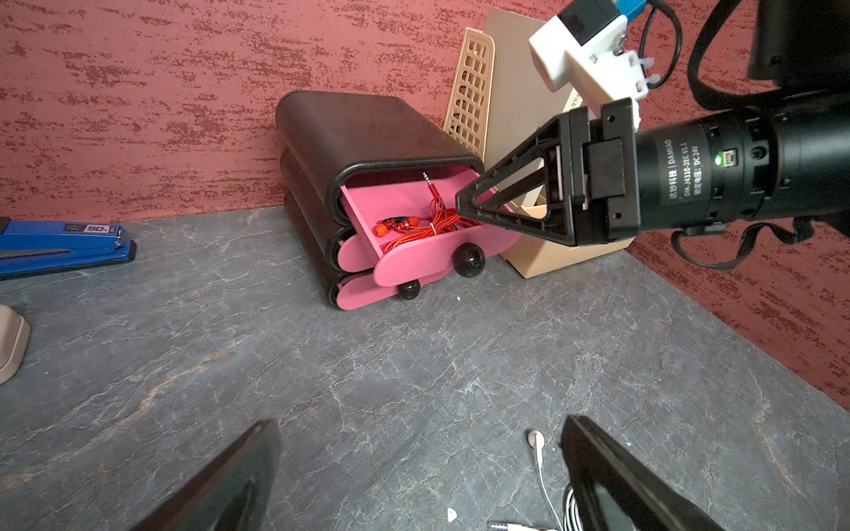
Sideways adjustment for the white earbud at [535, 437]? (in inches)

Right 4.6 in

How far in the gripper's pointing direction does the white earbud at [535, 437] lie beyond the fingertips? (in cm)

13.6 cm

